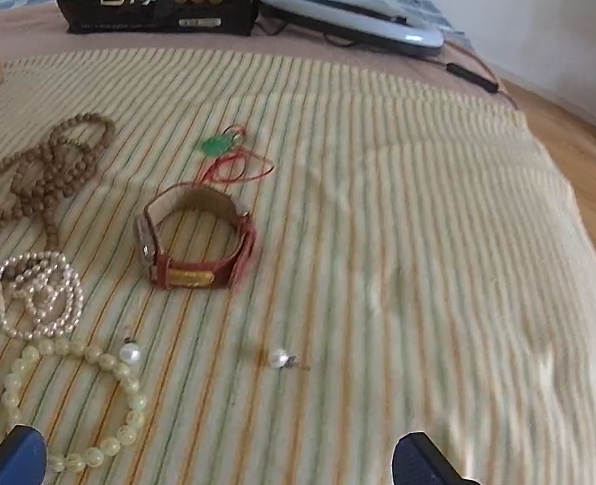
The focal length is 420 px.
Going by depth from the camera, is the point at column 565, row 221 the nearer one relative to the point at column 180, row 311? True or false?
Answer: false
The point at column 528, row 94 is further than the point at column 565, row 243 by how much? In inches, please. Round it. Number only.
Answer: 51
Identify the one closer to the camera: the point at column 363, row 238 or the point at column 458, row 353.
Answer: point at column 458, row 353
How far do you reckon the point at column 180, row 311 is from the point at column 528, row 94? In inches, please. Round it. Number only.
Answer: 75
What's the camera's distance to the point at column 313, row 174? In inches, please. Round it. Number only.
Answer: 10
